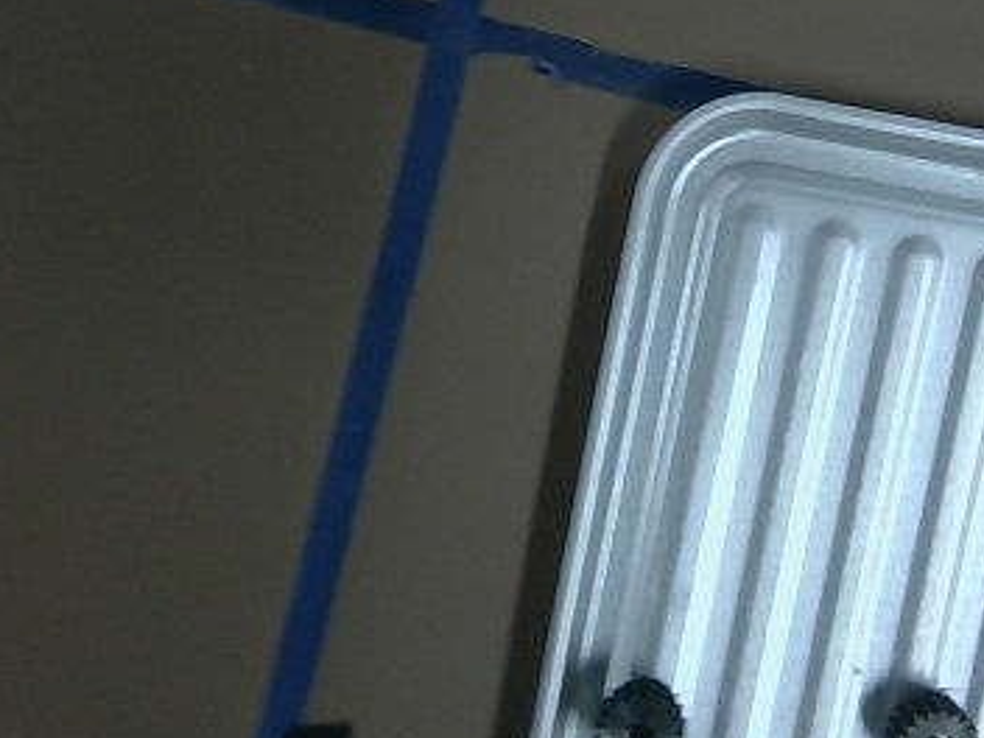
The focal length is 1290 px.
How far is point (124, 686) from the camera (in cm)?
30.8
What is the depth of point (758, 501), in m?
0.309
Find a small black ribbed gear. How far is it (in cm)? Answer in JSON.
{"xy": [638, 725], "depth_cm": 30.5}
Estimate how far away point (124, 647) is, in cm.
30.7
